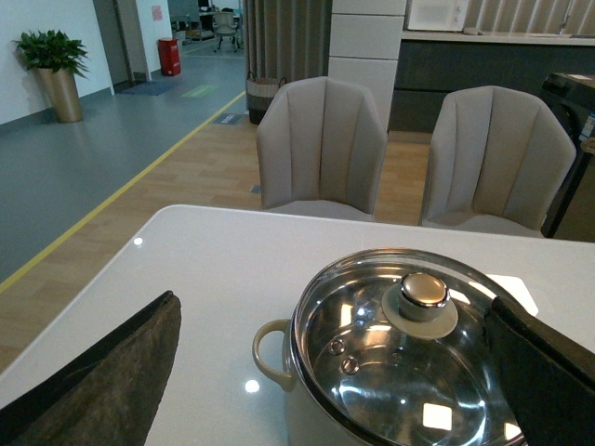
Guess how far pixel (496, 169) is from the lens. Give it in metres.
1.37 metres

Looking at this photo, what's the depth of pixel (325, 406), in metres?
0.29 metres

Please report the distance between the lens and pixel (217, 273). Give it in metres.
0.67 metres

How far off is pixel (553, 121) from whoever took this picture, in metres?
1.24 metres

Need depth of pixel (501, 112) from the camera. Give it in metres.
1.31 metres

Which sits further from the lens, pixel (578, 295) or pixel (526, 130)?
Pixel (526, 130)

Report the point-to-point distance between pixel (501, 112) and pixel (526, 130). Give it in metres.
0.11 metres

For the log: distance between pixel (553, 121) and pixel (217, 273), in metres?
1.25 metres

